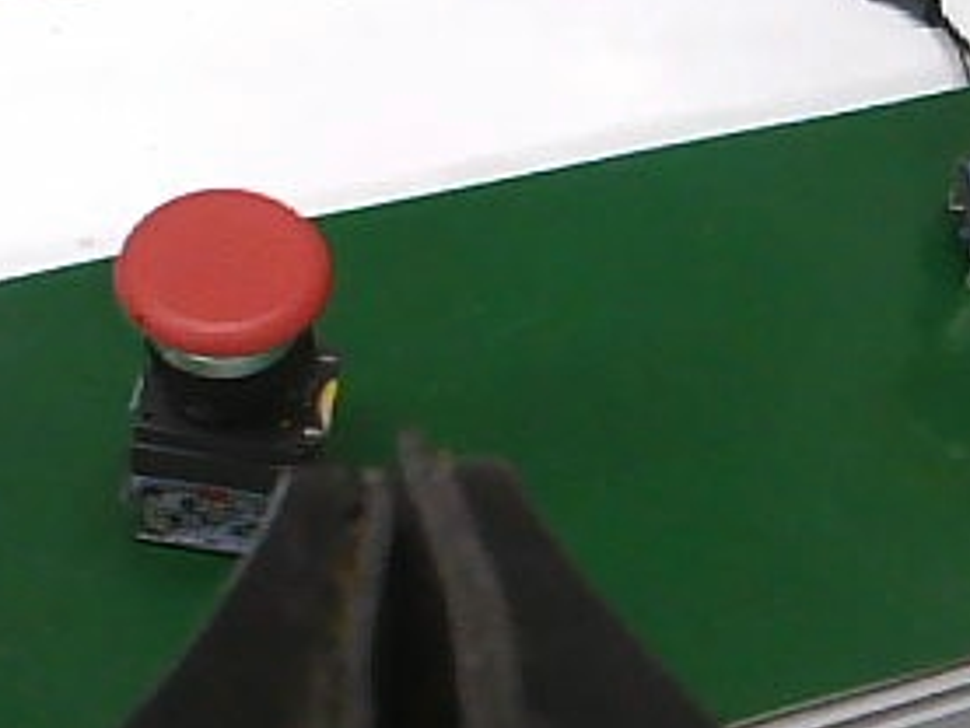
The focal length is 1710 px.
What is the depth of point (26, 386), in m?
0.37
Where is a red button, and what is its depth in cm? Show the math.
Location: (222, 271)
Edge pixels: (117, 273), (330, 273)
Size in the image = 330 - 117 = 213 px
True size ~ 3.8 cm
Depth = focal length * true size / size in the image = 1710 * 3.8 / 213 = 30.5 cm
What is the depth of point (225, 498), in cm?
33.5
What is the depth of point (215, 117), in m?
0.53
